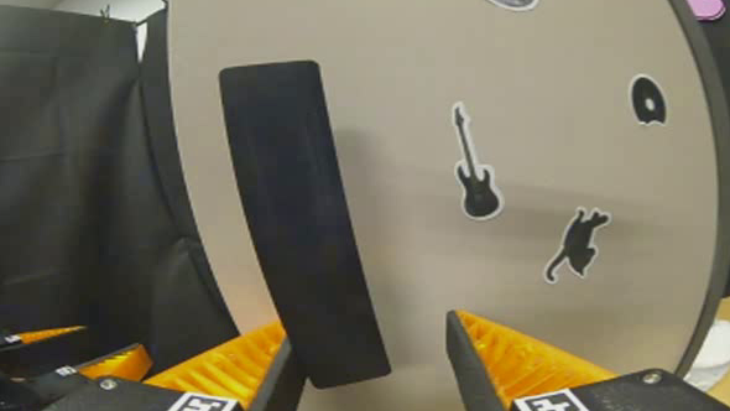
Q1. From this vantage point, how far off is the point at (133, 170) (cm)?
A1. ~105.0 cm

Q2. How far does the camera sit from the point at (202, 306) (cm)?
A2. ~114.8 cm

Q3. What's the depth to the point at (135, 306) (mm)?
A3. ~1167 mm

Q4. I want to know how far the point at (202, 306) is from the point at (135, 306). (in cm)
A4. ~28.1 cm

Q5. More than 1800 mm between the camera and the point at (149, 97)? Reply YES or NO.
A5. NO

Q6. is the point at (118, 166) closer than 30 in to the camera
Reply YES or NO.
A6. NO

